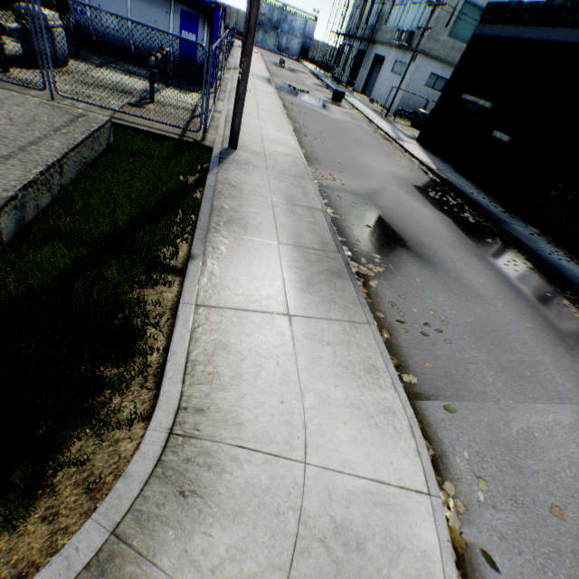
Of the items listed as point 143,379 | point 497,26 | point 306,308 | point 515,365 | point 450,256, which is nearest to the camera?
point 143,379

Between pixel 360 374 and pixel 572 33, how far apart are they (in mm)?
15219

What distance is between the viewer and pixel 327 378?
365cm

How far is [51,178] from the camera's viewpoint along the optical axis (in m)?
4.52

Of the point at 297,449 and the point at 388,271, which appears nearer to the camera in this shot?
the point at 297,449

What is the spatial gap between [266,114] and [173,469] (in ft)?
47.4

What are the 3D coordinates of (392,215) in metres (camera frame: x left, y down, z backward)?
(-3.19, -2.29, -9.00)

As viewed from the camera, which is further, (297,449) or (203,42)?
(203,42)

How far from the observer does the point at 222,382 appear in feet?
10.5

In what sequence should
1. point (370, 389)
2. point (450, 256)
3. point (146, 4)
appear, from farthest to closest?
point (146, 4) → point (450, 256) → point (370, 389)

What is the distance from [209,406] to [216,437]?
1.04 ft

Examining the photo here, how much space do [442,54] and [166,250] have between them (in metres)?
32.2

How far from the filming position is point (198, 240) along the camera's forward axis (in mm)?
4965

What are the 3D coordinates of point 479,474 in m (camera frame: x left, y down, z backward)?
(-2.29, 2.24, -3.50)

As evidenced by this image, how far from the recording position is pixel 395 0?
30234 mm

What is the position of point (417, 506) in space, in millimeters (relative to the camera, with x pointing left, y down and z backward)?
(-1260, 2133, -2850)

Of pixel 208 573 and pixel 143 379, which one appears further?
pixel 143 379

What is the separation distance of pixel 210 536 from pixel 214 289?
2.78 metres

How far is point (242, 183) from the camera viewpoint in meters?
7.14

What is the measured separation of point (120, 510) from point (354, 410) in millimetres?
2401

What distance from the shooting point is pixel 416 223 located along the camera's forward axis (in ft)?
30.0

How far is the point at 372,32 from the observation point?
3425cm

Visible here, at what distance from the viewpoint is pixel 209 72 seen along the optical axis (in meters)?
7.48
